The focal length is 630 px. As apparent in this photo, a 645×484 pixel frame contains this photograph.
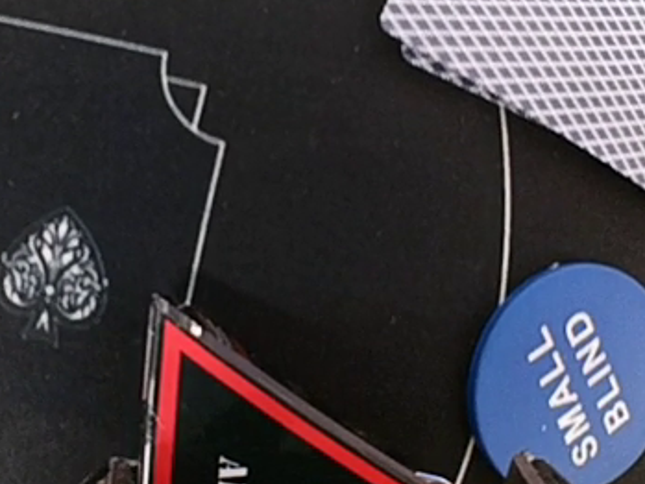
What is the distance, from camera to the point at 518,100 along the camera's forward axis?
0.115 m

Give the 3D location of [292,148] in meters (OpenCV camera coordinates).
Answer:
(-0.005, -0.017, 0.111)

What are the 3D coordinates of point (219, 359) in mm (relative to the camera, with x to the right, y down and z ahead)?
(-15, 17, 91)

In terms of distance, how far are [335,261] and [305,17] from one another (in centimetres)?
4.6

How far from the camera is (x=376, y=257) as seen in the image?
11.3 cm

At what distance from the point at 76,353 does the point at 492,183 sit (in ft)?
0.272

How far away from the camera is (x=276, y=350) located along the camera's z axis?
0.358 ft

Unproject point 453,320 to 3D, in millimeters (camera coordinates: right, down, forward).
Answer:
(24, 15, 116)

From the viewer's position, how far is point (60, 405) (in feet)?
0.331

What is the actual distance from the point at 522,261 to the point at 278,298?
48 mm

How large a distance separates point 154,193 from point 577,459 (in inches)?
3.81

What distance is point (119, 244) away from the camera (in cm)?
10.4

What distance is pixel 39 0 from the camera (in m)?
0.103

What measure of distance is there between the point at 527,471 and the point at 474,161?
0.059 meters

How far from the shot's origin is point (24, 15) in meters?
0.102

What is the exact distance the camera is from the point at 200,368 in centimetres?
9.1

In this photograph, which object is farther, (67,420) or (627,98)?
(627,98)

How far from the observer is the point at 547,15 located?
0.121 meters

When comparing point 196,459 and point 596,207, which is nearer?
point 196,459

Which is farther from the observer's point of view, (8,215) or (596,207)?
(596,207)

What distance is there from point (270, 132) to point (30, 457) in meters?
0.073
